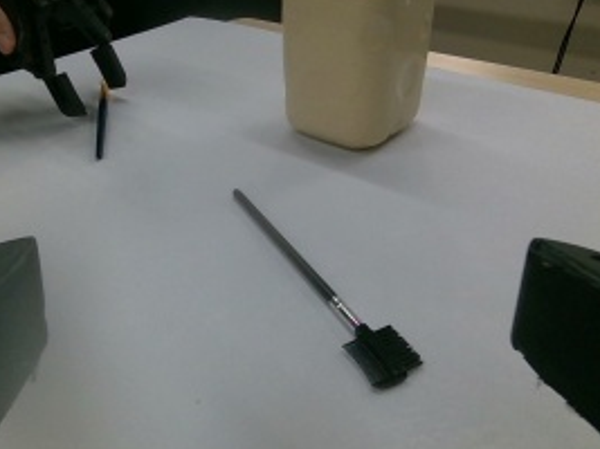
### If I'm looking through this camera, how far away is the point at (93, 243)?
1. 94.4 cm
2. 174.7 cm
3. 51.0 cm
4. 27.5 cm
4

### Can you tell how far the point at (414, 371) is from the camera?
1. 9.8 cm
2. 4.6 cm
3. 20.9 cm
3

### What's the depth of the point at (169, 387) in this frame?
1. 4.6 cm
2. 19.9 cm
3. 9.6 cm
2

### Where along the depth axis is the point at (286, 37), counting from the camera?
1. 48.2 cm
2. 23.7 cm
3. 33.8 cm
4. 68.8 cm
3

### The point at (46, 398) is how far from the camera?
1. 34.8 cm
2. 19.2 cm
2

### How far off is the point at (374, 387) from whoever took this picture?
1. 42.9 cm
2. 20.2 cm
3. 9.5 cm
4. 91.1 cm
2

